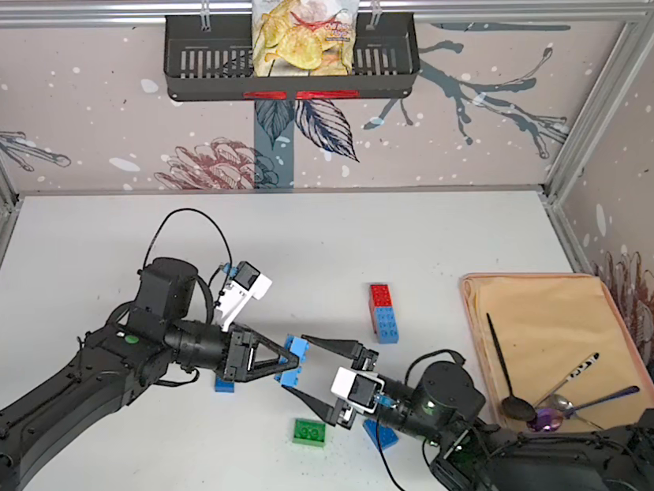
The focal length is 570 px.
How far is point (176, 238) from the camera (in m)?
0.66
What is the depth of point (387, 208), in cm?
121.0
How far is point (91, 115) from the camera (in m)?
1.14
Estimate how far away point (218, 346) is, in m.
0.71
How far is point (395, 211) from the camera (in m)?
1.21
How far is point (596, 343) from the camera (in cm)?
98.9
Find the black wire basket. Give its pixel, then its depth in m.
(207, 57), 0.963 m
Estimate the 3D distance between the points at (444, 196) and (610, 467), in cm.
83.1
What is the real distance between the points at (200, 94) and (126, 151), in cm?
33.0
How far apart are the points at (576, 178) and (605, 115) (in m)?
0.15
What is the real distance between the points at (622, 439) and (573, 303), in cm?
60.3
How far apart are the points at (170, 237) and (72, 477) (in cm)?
45.7
